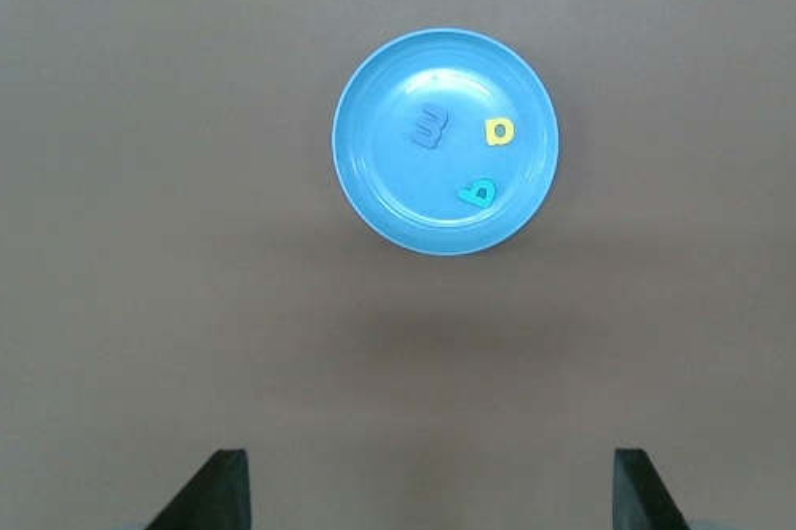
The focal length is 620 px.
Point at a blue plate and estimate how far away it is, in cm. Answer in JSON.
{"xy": [444, 126], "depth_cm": 55.5}
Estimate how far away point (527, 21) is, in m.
0.54
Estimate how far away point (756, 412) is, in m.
0.62
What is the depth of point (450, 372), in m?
0.61
